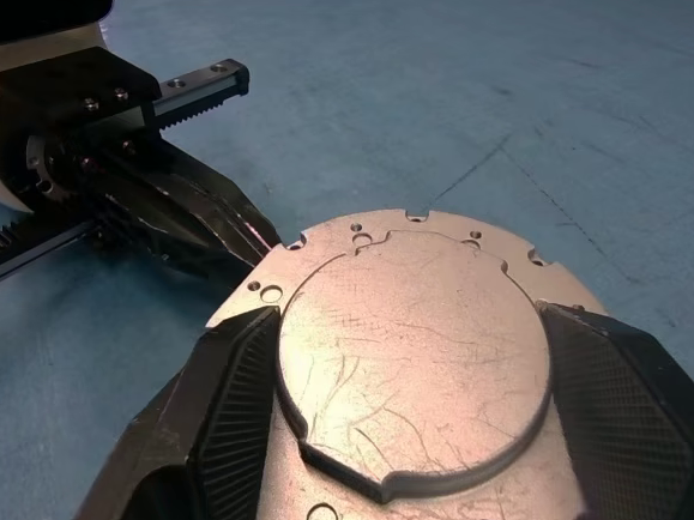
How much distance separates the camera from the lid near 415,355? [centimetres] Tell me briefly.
From the viewpoint of this photo, the lid near 415,355 is 9.3 centimetres away.
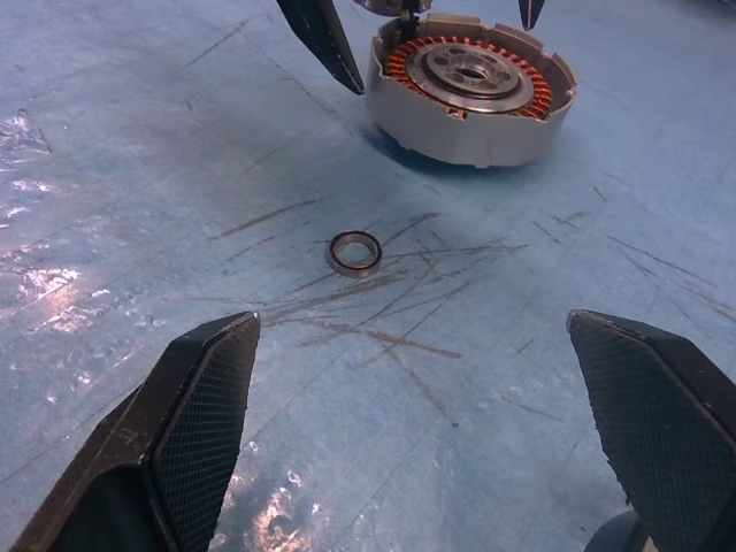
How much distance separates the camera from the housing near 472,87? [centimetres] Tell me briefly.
From the viewpoint of this photo, the housing near 472,87 is 20.2 centimetres away.
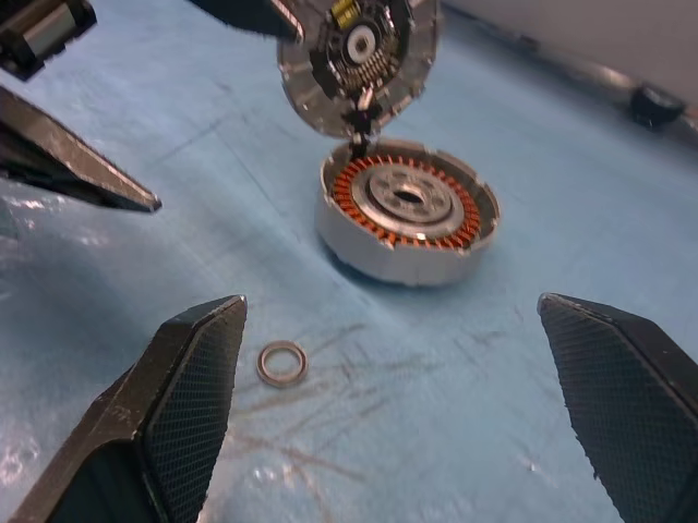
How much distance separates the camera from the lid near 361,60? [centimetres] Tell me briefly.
From the viewpoint of this photo, the lid near 361,60 is 21.5 centimetres away.
